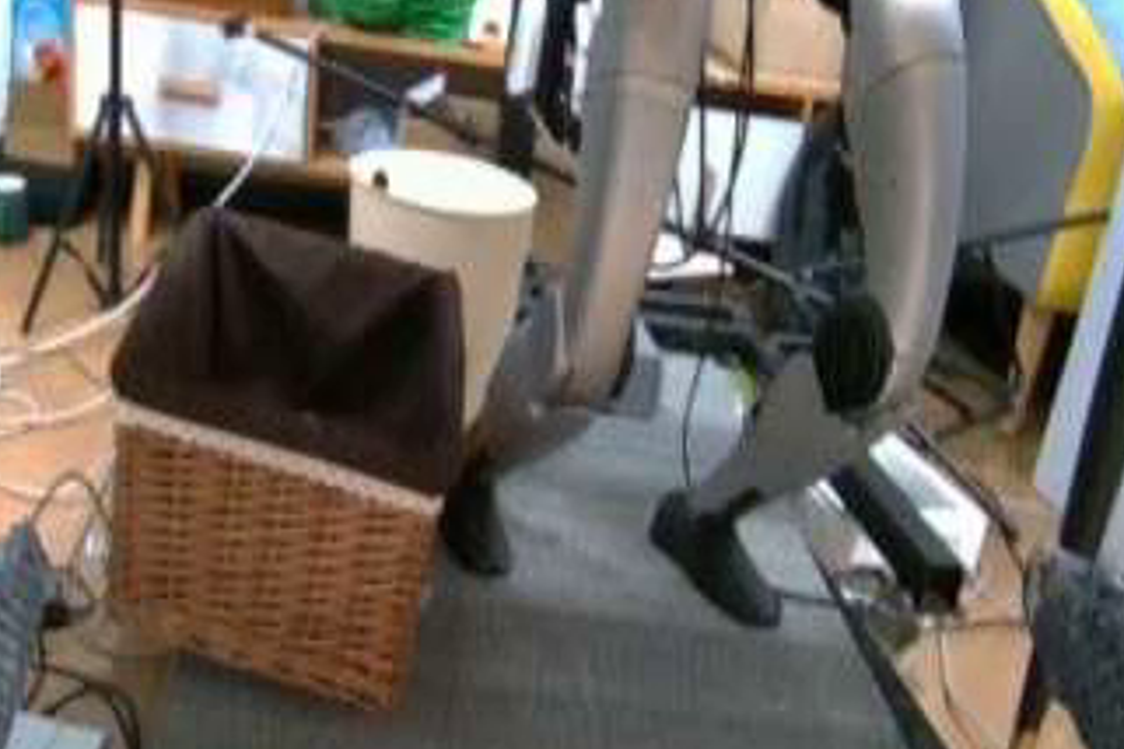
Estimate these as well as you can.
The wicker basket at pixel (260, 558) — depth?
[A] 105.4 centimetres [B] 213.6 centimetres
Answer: A
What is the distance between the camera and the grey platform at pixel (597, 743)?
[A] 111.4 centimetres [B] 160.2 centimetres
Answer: A
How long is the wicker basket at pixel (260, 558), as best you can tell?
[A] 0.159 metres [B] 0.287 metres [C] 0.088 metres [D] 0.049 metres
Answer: B
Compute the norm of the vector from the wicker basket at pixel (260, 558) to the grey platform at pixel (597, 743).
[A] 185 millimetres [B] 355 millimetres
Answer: B
